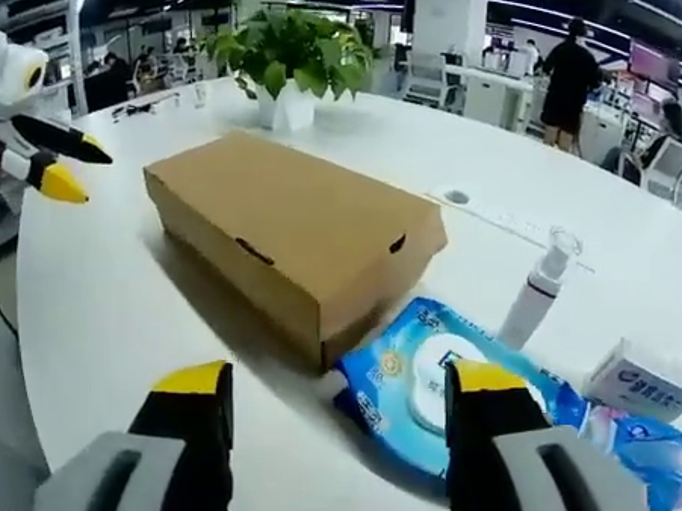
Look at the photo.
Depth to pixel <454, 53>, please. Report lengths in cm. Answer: 423.8
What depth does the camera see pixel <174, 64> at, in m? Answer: 4.447
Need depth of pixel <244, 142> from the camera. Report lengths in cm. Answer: 36.0
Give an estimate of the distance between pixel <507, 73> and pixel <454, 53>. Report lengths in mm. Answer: 946
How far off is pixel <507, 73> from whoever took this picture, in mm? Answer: 3966
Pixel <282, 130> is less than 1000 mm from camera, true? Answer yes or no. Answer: Yes.
